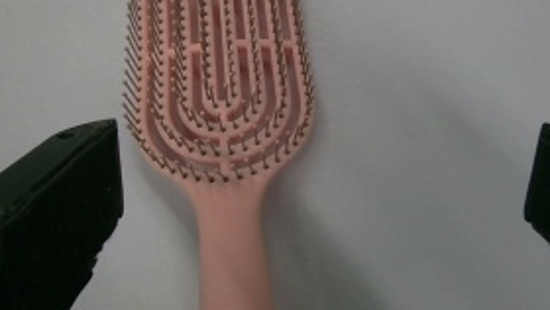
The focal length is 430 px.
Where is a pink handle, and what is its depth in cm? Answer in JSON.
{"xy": [236, 287], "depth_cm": 13.1}
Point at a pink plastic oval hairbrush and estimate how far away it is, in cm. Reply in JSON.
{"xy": [219, 85], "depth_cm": 16.8}
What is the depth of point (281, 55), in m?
0.18
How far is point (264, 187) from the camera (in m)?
0.15
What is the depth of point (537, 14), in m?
0.20
